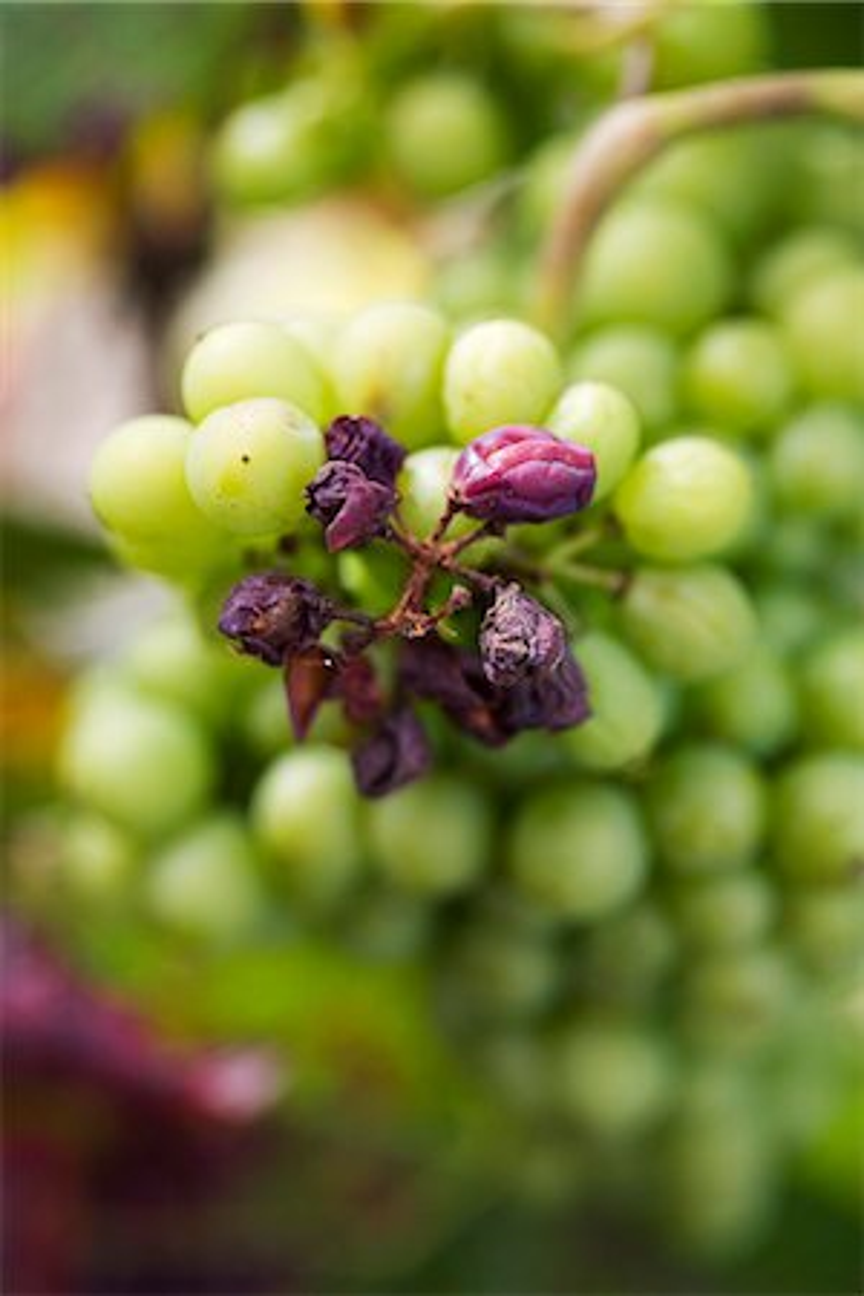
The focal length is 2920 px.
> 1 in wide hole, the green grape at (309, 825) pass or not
yes
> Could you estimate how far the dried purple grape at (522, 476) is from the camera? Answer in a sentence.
In camera coordinates, the dried purple grape at (522, 476) has a depth of 9 in.
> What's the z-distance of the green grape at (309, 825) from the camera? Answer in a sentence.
By my estimate, the green grape at (309, 825) is 12 in from the camera.
